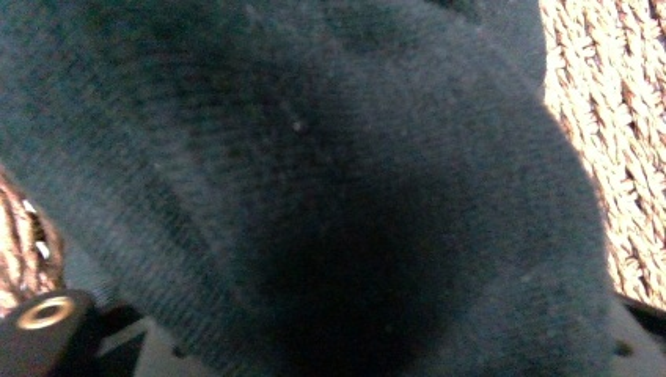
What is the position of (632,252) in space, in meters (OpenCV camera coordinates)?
(0.105, 0.022, 0.118)

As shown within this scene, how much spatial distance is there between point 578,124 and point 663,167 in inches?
1.26

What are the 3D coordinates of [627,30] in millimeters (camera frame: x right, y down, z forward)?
(102, -55, 117)

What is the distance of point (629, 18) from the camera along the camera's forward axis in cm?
11.7

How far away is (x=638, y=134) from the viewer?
0.12 meters

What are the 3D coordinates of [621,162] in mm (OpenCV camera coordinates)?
(101, -9, 118)

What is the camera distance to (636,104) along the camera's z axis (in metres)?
0.12

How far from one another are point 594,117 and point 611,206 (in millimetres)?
32

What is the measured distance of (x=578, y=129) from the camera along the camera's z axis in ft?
0.39

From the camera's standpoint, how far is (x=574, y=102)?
119 mm

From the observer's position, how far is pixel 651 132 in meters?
0.12

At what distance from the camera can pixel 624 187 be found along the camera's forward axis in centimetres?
11.8

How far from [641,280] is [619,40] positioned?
84 mm

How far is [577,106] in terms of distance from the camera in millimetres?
119

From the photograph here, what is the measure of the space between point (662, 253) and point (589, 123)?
0.05m

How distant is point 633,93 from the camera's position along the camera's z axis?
0.12 metres
